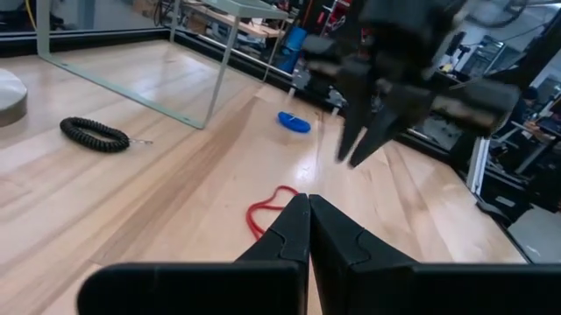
Q: Would the point at (x=504, y=221) be farther from the viewpoint than the point at (x=184, y=38)? Return a boolean.
A: False
Q: Determine the additional camera distance of the point at (x=131, y=14) over the point at (x=400, y=108). Use a full sentence.
A: The additional distance from the camera to the point at (x=131, y=14), beyond the point at (x=400, y=108), is 288.1 cm.
Q: Find the distance between the point at (x=400, y=108) and the point at (x=131, y=14). Use a full sentence.
A: The segment joining the point at (x=400, y=108) and the point at (x=131, y=14) has a length of 373.0 cm.
Q: Can you tell if the point at (x=529, y=64) is closer to the camera than the point at (x=433, y=202)? Return a boolean.
A: False
Q: Estimate how far from the lens the point at (x=106, y=38) is. Tell me briefly.
A: The depth of the point at (x=106, y=38) is 46.7 cm.
